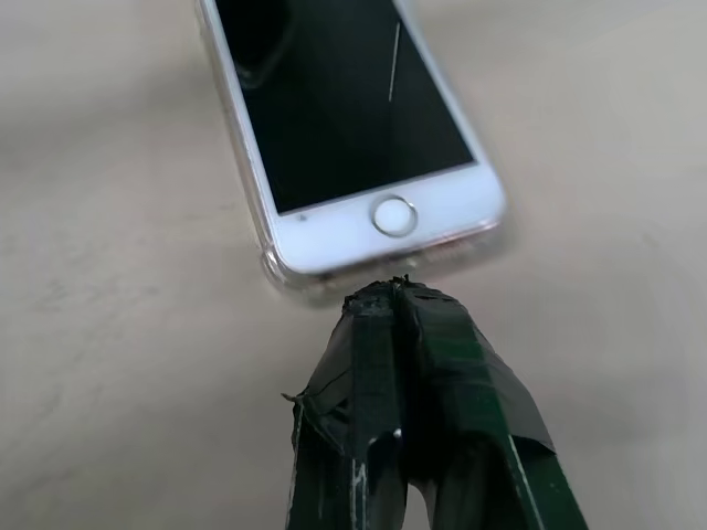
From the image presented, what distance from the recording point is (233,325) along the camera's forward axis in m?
0.105

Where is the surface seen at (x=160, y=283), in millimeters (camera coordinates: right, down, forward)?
(-47, 5, 108)

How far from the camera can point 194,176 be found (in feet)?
0.380

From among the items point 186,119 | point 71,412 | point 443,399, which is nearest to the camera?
point 443,399

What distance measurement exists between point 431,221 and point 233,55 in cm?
7.2

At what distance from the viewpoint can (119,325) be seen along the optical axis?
0.104 meters

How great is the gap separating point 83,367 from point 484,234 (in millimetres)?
102

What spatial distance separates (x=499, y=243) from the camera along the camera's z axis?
0.372 ft

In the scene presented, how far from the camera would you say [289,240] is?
0.102 m

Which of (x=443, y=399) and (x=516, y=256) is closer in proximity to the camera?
(x=443, y=399)

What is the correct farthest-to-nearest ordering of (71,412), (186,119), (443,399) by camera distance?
(186,119), (71,412), (443,399)

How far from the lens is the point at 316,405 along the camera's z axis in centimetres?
6.2

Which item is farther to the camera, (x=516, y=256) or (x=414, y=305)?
(x=516, y=256)

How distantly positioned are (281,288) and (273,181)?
2.6cm

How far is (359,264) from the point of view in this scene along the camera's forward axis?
0.339ft

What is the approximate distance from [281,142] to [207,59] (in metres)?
0.042

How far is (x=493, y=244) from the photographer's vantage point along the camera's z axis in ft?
0.372

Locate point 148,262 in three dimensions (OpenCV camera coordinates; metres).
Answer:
(-0.050, 0.000, 0.109)

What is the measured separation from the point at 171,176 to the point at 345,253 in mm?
53

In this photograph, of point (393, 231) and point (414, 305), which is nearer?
point (414, 305)

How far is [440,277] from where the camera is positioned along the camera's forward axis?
0.110 m

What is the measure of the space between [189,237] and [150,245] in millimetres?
10

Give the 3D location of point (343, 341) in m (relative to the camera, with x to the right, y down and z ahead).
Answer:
(-0.001, 0.013, 0.071)
